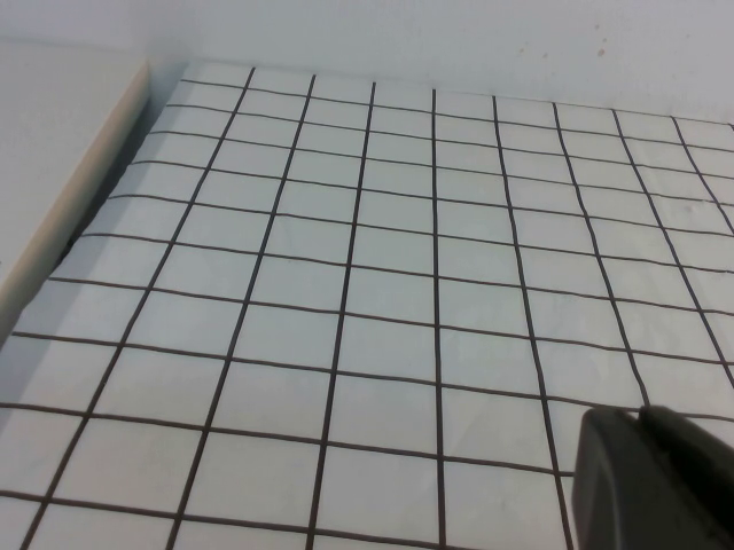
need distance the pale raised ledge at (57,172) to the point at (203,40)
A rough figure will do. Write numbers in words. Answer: eight inches
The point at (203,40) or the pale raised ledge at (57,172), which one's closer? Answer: the pale raised ledge at (57,172)
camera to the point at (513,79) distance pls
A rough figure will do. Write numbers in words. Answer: twenty-three inches
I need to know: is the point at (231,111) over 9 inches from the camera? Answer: yes
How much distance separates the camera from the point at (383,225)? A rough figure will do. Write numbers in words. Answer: eighteen inches
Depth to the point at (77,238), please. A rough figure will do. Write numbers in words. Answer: seventeen inches
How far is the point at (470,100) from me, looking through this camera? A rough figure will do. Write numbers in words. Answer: twenty-four inches
